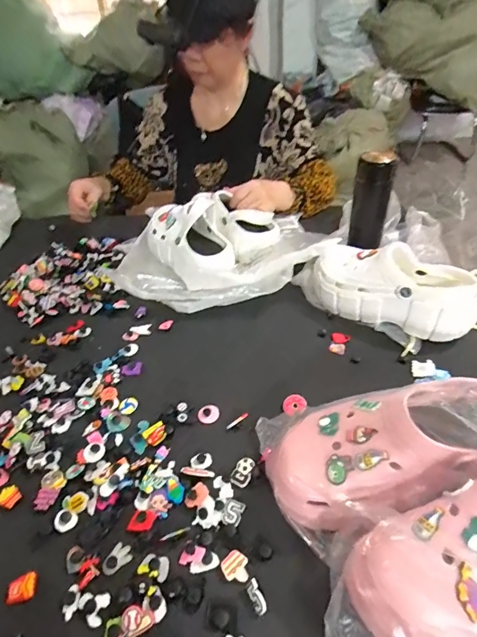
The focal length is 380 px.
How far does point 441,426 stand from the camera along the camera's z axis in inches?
13.27

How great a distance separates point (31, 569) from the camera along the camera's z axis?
374 millimetres

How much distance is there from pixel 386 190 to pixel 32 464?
0.67 metres

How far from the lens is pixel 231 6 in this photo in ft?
2.86

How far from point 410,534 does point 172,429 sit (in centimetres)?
28.9

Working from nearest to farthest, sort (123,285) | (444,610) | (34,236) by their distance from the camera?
1. (444,610)
2. (123,285)
3. (34,236)

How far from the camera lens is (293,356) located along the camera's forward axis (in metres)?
0.56

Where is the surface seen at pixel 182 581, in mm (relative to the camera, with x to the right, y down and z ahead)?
(-53, 249, 359)

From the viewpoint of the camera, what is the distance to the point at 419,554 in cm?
28.6

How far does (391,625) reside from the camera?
0.27 meters

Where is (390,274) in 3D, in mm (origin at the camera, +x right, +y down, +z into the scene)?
(220, -64, 549)

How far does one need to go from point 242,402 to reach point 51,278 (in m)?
0.49

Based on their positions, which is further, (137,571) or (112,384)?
(112,384)

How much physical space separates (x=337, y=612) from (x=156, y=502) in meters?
0.20

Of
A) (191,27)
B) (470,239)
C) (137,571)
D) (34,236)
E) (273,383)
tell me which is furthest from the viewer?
(470,239)

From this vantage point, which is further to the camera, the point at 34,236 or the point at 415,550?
the point at 34,236

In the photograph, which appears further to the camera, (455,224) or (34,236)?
(455,224)

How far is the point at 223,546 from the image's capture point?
379 millimetres

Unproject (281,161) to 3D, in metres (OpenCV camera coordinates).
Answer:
(0.110, -0.403, 0.973)

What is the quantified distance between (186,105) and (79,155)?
179.6 centimetres

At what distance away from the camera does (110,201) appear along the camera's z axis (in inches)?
38.72

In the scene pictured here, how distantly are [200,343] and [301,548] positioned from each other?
1.002ft

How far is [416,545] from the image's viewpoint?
11.41 inches
